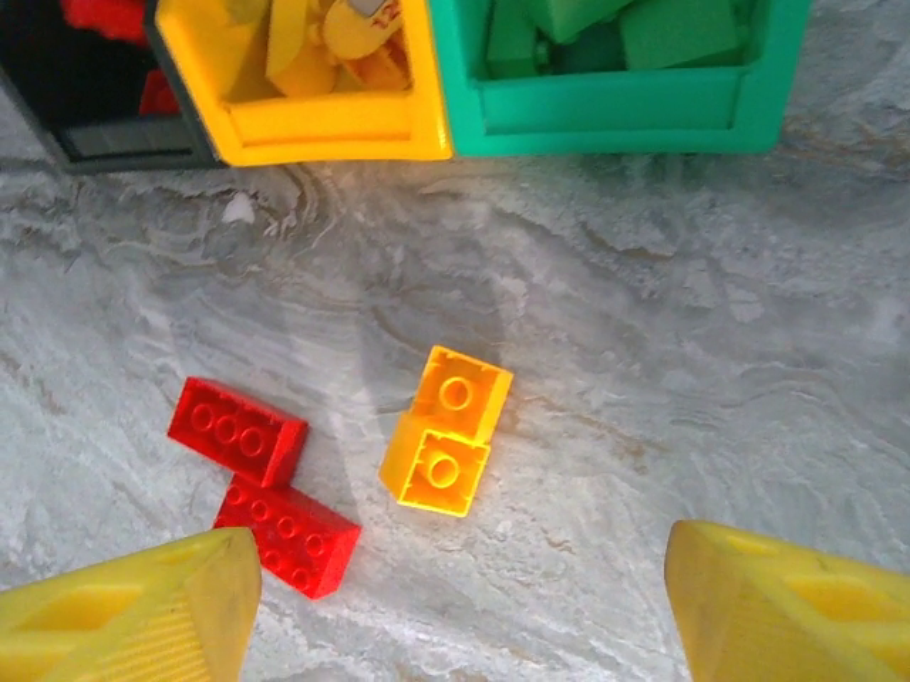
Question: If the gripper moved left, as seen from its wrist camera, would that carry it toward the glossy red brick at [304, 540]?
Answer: yes

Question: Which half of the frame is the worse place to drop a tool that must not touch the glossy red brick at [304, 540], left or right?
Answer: left

